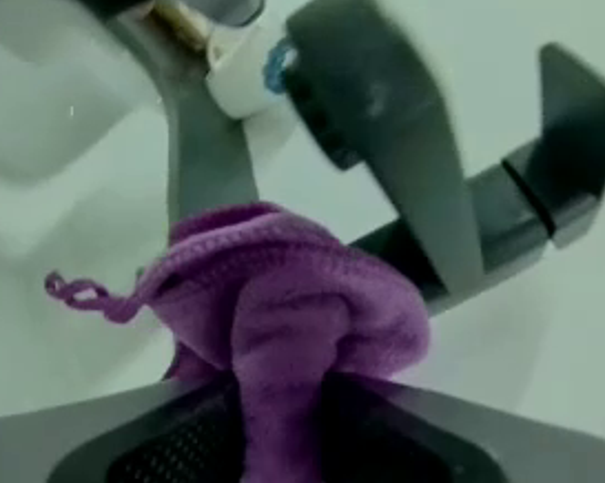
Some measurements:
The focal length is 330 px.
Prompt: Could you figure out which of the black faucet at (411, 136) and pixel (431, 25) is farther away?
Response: It would be pixel (431, 25).

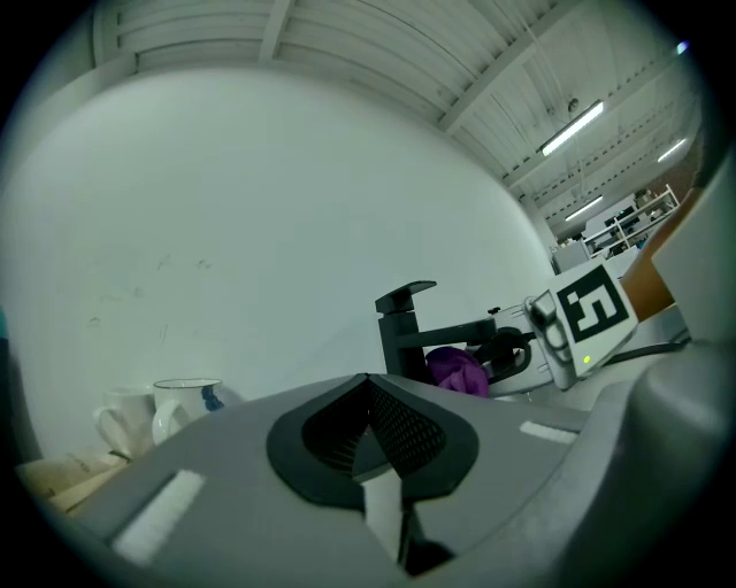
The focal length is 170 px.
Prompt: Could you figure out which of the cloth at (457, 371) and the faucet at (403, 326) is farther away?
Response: It would be the faucet.

